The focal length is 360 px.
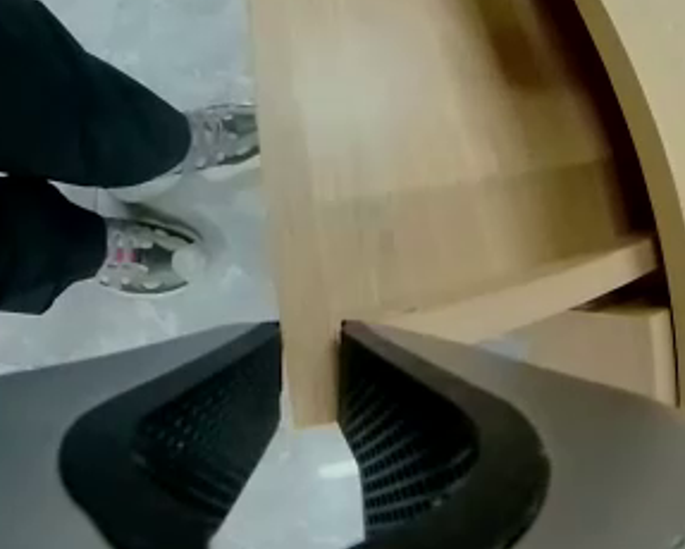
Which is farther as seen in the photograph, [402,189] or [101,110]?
[101,110]

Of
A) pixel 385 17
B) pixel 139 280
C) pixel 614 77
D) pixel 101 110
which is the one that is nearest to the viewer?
pixel 614 77

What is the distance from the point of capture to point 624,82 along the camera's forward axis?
4.98 inches

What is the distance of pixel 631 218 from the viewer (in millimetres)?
194

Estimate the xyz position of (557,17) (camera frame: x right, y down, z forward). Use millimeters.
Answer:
(162, -170, 195)

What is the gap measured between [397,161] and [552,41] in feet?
0.502

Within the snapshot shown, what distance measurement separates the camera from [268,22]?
0.108 m

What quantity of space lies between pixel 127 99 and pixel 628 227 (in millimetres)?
449

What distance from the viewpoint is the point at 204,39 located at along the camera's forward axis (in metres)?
0.490

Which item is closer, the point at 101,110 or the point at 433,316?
the point at 433,316

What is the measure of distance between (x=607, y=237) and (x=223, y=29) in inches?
24.19

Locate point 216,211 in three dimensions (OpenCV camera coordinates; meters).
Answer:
(-0.187, -0.087, 0.509)

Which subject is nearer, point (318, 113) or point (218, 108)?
point (318, 113)

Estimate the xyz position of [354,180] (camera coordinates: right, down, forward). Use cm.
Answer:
(0.6, -4.4, 16.8)

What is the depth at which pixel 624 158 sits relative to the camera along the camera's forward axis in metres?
0.196

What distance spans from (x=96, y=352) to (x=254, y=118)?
0.423 metres

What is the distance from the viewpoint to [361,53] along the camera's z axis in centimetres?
16.9

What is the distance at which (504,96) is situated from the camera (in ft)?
0.604

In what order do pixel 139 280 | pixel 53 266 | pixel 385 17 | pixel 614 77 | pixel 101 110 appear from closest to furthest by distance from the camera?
1. pixel 614 77
2. pixel 385 17
3. pixel 101 110
4. pixel 53 266
5. pixel 139 280

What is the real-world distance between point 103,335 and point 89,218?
0.198 m

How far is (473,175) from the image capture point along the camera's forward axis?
177 millimetres

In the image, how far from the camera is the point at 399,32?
0.173 meters

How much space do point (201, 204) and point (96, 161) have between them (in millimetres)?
197
